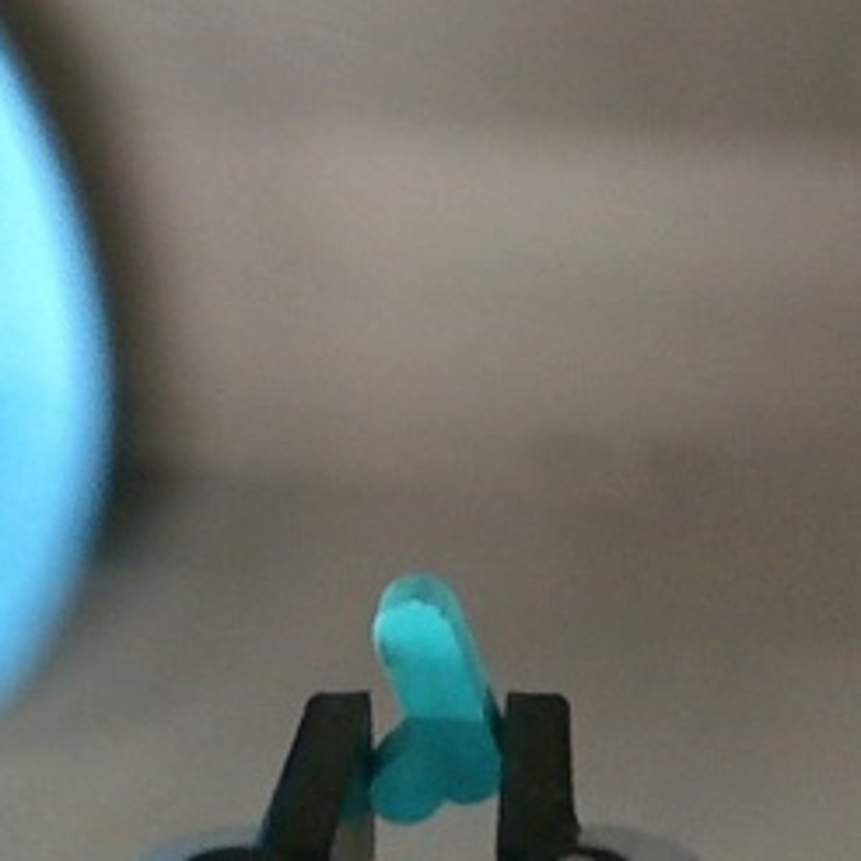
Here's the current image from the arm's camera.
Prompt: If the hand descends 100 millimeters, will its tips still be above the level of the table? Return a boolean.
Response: false

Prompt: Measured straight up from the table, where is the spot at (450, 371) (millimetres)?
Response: 0 millimeters

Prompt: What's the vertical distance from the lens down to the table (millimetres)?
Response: 197 millimeters

